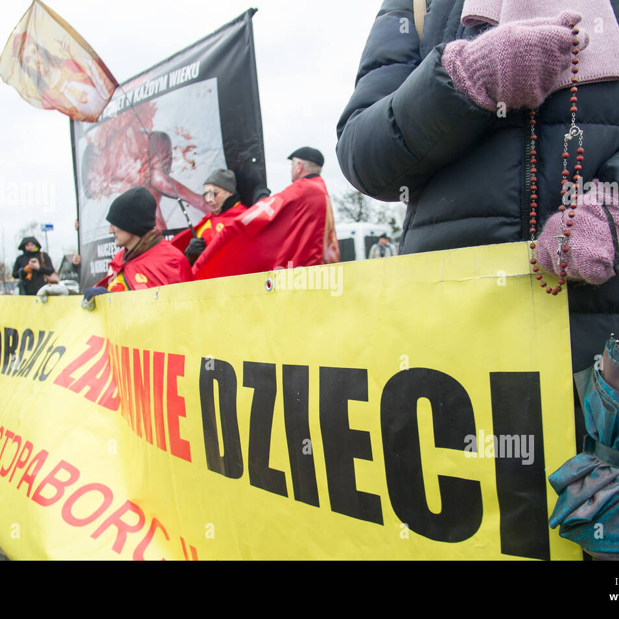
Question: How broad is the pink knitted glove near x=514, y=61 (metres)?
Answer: 0.101 m

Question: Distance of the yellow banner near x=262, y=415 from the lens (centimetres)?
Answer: 102.1 cm

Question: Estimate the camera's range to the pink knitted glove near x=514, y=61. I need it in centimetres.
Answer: 69.0 cm

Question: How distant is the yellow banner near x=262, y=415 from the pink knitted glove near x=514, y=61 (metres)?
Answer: 0.651 m

